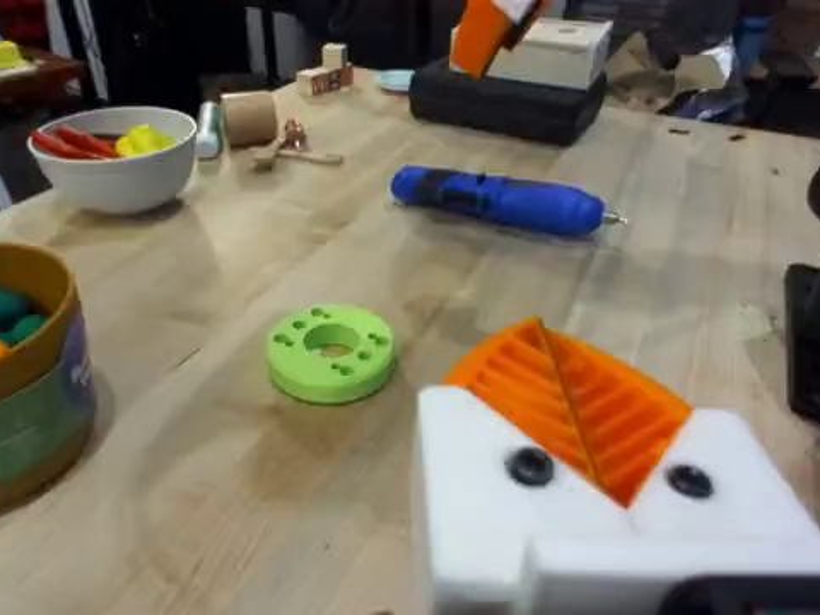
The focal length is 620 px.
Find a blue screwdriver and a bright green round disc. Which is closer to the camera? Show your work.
Blue screwdriver: at (533, 205), depth ~ 57.1 cm
Bright green round disc: at (332, 340), depth ~ 44.5 cm
Depths: 44.5 < 57.1
Closer: bright green round disc
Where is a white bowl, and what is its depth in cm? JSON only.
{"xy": [127, 185], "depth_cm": 56.1}
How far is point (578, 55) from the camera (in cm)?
75.4
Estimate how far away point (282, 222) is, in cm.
60.5
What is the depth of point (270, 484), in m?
0.350
